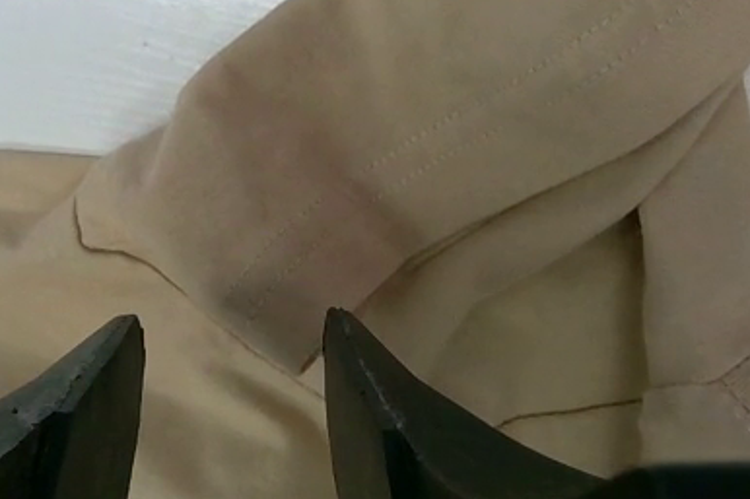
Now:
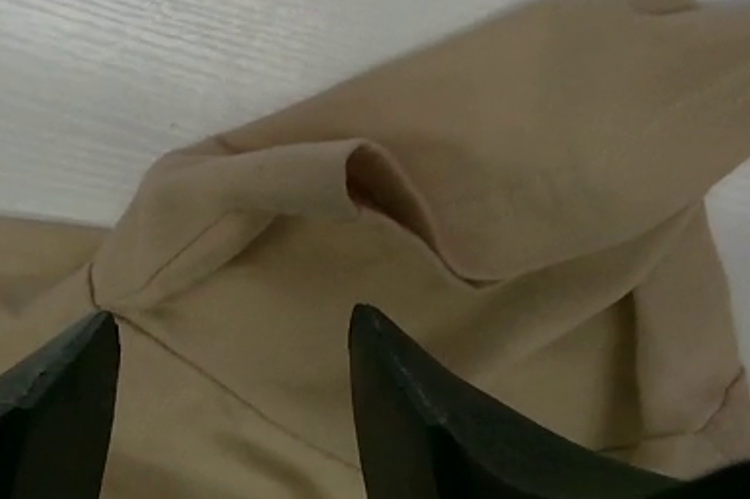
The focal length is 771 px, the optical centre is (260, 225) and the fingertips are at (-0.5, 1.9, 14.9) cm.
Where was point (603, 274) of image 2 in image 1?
[602, 189]
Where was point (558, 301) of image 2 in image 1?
[553, 223]
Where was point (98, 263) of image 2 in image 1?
[86, 192]
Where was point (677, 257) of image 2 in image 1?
[696, 164]
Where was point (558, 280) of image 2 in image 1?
[552, 199]
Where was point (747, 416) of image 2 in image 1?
out of view
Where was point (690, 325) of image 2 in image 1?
[713, 250]
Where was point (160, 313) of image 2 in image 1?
[155, 244]
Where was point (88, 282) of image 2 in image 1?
[75, 212]
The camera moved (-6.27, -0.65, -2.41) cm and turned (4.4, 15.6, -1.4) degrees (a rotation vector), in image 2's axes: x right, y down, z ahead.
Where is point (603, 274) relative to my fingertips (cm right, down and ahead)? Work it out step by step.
Same point in image 1: (602, 189)
Lens distortion: small
Without the rotation = (602, 189) rotated by (-4.4, -15.6, 1.4) degrees = (373, 254)
Shift in x = 373 - 603 = -230 px
Pixels from centre = 373 - 260 = 113 px
Depth = (focal length * move right - pixels from centre * move ahead) / shift = (771 * (-6.27) - 113 * (-2.41)) / (-230) = (-4834.17 - (-272.33)) / (-230) = -4561.84 / (-230) = 19.8 cm
Right of the camera = (x - centre x) * depth / focal length = (603 - 260) * 19.8 / 771 = 8.8 cm
Down from the camera = (y - centre y) * depth / focal length = (274 - 225) * 19.8 / 771 = 1.3 cm
Offset = (right, down, depth) - fingertips = (8.8, 1.3, 19.8) - (-0.5, 1.9, 14.9) = (9.3, -0.6, 4.9) cm
Would the fingertips close on that exact spot? no
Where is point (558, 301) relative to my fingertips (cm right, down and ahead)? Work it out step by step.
Same point in image 1: (553, 223)
Lens distortion: small
Without the rotation = (553, 223) rotated by (-4.4, -15.6, 1.4) degrees = (330, 285)
Shift in x = 330 - 558 = -228 px
Pixels from centre = 330 - 260 = 70 px
Depth = (focal length * move right - pixels from centre * move ahead) / shift = (771 * (-6.27) - 70 * (-2.41)) / (-228) = (-4834.17 - (-168.7)) / (-228) = -4665.47 / (-228) = 20.5 cm
Right of the camera = (x - centre x) * depth / focal length = (558 - 260) * 20.5 / 771 = 7.9 cm
Down from the camera = (y - centre y) * depth / focal length = (301 - 225) * 20.5 / 771 = 2.0 cm
Offset = (right, down, depth) - fingertips = (7.9, 2.0, 20.5) - (-0.5, 1.9, 14.9) = (8.4, 0.1, 5.6) cm
Would the fingertips close on that exact spot? no
